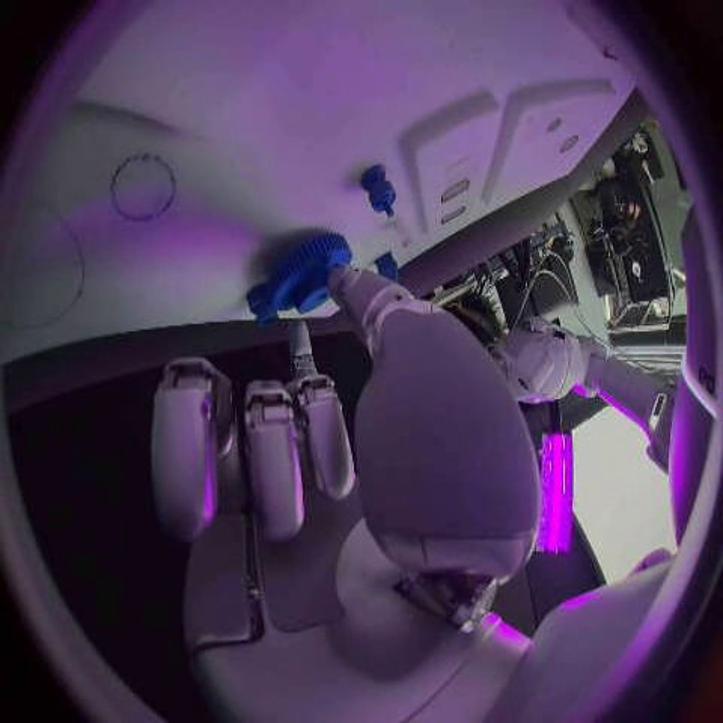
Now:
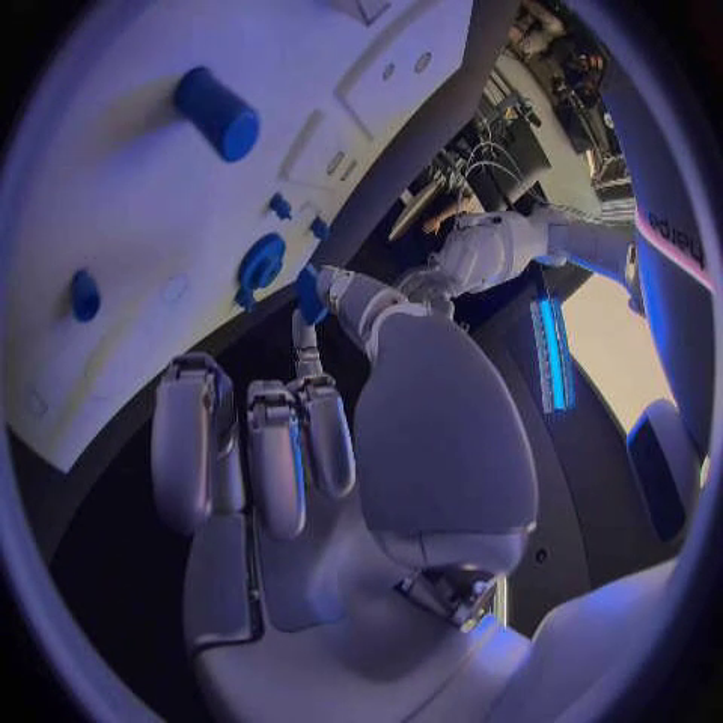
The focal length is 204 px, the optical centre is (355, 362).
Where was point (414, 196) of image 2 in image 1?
[445, 290]
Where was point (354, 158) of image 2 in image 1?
[464, 205]
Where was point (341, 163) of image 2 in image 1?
[456, 197]
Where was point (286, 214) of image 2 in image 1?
[385, 205]
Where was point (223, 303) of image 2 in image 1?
[230, 291]
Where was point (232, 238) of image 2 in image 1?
[290, 180]
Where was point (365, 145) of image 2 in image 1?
[479, 197]
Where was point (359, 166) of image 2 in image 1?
[458, 219]
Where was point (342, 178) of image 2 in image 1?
[442, 220]
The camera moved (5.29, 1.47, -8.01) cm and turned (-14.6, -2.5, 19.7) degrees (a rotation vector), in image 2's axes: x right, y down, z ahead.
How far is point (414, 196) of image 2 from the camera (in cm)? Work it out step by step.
Same point in image 1: (445, 290)
Lens distortion: too large to triangulate
Depth by eye: about 133.5 cm
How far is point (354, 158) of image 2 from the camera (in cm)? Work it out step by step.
Same point in image 1: (464, 205)
Lens distortion: too large to triangulate
Depth by eye: about 18.3 cm
